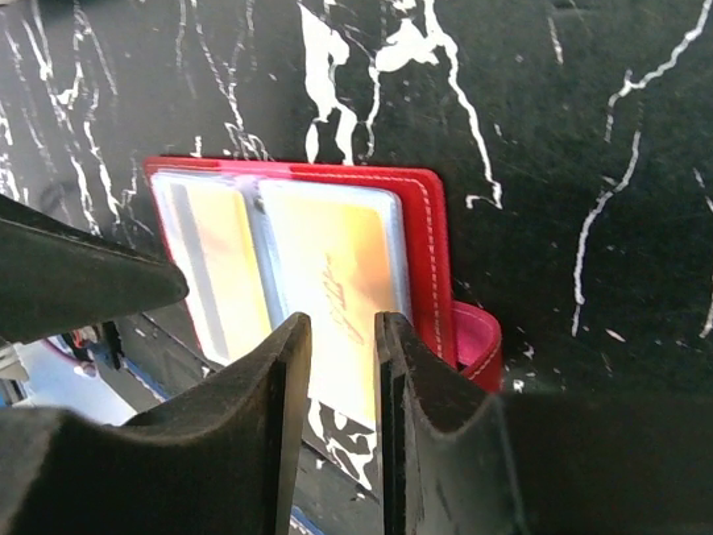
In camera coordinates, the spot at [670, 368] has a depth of 4.7 in.
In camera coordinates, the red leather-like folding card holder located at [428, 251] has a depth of 5.8 in.
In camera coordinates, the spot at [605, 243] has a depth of 4.7 in.
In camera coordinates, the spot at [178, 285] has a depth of 7.4 in.
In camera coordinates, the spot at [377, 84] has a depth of 5.6 in.
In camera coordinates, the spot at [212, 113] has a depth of 7.8 in.
